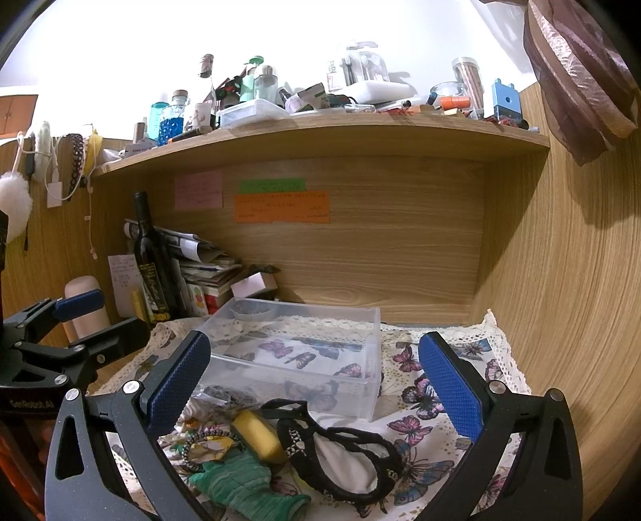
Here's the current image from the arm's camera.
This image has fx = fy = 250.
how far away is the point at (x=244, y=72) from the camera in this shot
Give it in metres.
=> around 0.360 metres
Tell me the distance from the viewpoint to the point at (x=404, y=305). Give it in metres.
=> around 0.494 metres
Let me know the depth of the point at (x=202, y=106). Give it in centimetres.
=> around 28.6 centimetres
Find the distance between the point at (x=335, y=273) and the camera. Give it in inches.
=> around 20.0 inches
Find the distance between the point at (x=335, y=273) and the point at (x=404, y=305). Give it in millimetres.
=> around 162 millimetres
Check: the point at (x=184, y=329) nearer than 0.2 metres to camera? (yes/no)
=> no
